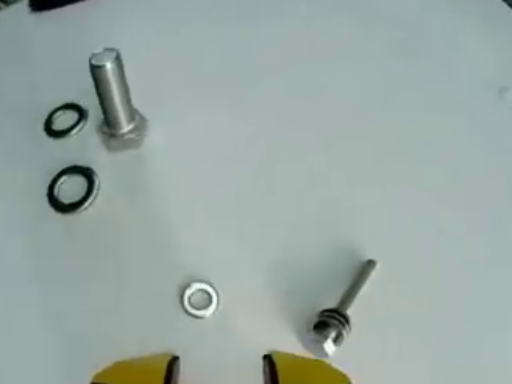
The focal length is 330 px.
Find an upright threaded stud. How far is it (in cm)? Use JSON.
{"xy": [111, 97], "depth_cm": 17.8}
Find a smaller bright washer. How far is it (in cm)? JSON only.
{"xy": [199, 298], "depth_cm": 16.6}
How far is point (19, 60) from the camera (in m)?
0.276
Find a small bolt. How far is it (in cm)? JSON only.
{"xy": [342, 306], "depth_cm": 15.3}
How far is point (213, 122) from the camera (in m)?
0.223
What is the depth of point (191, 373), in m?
0.148
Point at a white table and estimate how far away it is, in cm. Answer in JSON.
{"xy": [439, 114], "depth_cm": 23.7}
